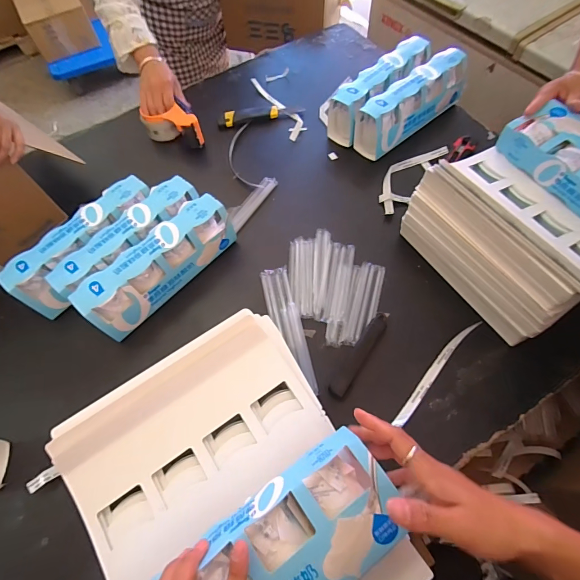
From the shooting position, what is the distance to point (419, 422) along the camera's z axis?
507 mm

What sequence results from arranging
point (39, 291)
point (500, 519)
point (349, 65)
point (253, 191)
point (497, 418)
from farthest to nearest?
point (349, 65), point (253, 191), point (39, 291), point (497, 418), point (500, 519)

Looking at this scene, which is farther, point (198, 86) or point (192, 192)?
point (198, 86)

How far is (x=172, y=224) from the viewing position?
0.572 meters

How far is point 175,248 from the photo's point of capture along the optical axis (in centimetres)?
56.2

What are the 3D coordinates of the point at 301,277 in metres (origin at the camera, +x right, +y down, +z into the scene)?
(0.019, -0.022, 0.618)

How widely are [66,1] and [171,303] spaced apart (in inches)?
82.34

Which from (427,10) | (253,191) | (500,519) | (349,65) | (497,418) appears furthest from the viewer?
(427,10)

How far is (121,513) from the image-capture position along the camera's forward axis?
385 mm

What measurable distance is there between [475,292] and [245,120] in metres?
0.605

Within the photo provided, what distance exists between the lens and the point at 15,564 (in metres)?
0.458

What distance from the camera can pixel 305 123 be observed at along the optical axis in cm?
79.5

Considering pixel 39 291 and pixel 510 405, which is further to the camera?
pixel 39 291

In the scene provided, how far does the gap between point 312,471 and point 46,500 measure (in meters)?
0.409

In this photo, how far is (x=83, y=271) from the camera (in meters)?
0.543

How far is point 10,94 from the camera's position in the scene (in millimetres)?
2084

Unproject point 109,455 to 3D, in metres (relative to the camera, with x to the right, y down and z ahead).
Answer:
(-0.204, 0.186, 0.401)

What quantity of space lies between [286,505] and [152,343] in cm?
37.8

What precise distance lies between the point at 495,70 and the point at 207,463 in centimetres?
116.4

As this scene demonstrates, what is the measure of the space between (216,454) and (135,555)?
0.120m

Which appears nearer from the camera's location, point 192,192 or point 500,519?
point 500,519

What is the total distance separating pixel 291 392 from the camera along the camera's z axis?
16.73 inches

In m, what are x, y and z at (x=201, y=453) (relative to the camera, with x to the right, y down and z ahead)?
(-0.100, 0.186, 0.403)
